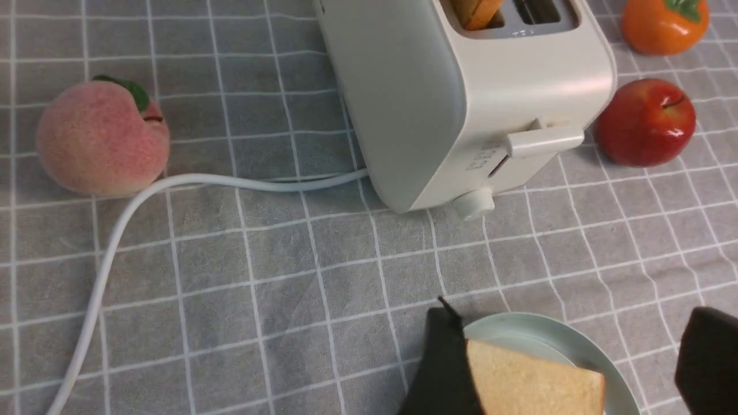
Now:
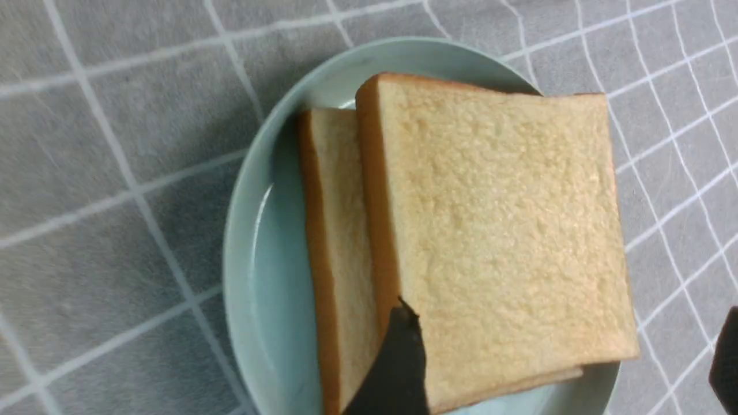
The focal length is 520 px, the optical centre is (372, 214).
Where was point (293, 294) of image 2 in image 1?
out of view
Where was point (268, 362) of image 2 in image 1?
out of view
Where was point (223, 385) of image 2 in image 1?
out of view
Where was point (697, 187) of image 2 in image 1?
out of view
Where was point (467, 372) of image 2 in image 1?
out of view
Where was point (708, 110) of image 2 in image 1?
out of view
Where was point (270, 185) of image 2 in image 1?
hidden
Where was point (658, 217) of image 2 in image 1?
out of view
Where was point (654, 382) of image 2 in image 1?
out of view
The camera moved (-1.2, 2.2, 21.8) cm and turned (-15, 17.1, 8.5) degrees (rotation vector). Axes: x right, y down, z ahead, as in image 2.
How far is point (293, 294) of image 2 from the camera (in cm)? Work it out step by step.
Same point in image 1: out of view, so can't triangulate
Depth by eye ≈ 18.1 cm
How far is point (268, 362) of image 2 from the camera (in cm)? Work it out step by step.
Same point in image 1: out of view, so can't triangulate
Depth by eye ≈ 17.1 cm
